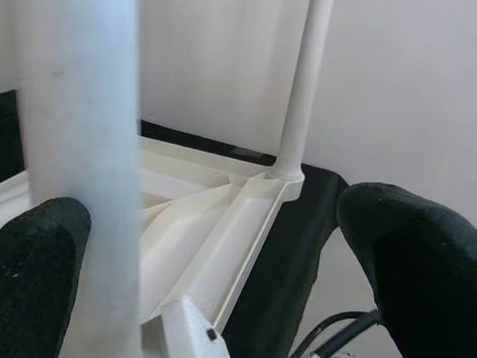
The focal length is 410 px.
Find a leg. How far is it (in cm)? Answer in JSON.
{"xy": [72, 118], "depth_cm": 9.4}
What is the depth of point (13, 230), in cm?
7.5
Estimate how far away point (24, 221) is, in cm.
7.8
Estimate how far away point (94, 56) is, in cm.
9.0
